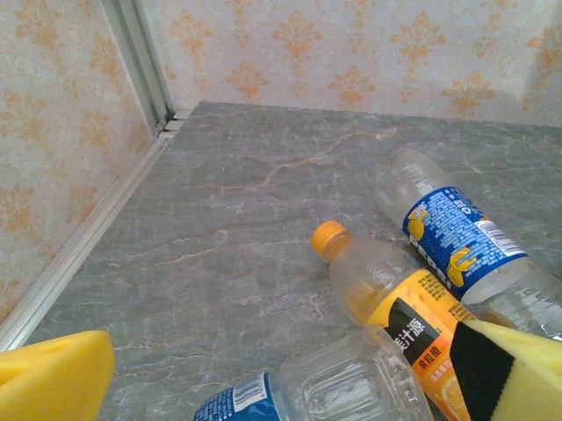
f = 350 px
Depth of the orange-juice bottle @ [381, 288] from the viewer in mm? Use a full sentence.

The distance between the lens and the orange-juice bottle @ [381, 288] is 226 mm.

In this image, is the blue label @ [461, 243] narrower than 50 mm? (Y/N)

N

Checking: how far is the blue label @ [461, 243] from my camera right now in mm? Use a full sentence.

The scene depth at the blue label @ [461, 243] is 250 mm.

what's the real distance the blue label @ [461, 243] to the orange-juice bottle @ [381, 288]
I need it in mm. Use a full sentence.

The blue label @ [461, 243] and the orange-juice bottle @ [381, 288] sit about 76 mm from each other.

